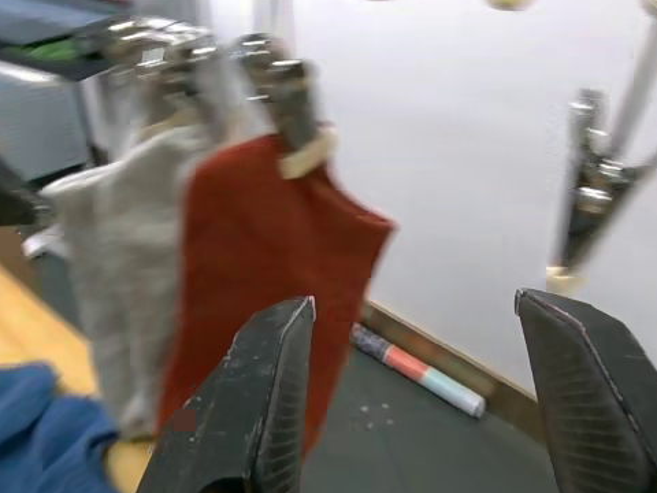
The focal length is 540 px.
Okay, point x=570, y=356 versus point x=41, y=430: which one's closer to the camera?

I'd say point x=570, y=356.

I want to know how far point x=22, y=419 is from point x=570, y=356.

That's roughly 321 mm.

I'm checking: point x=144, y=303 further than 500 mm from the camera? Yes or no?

No.

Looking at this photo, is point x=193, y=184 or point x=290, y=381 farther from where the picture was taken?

Probably point x=193, y=184.

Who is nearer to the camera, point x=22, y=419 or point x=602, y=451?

That would be point x=602, y=451.

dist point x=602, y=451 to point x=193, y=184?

Approximately 174 mm.

